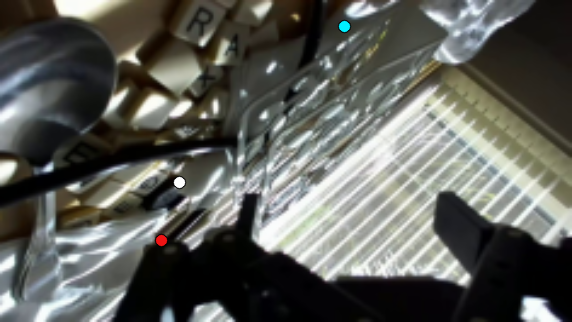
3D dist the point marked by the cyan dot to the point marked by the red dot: 212 millimetres.
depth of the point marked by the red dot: 268 millimetres.
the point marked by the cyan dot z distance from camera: 199 millimetres.
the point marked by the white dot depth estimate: 197 millimetres.
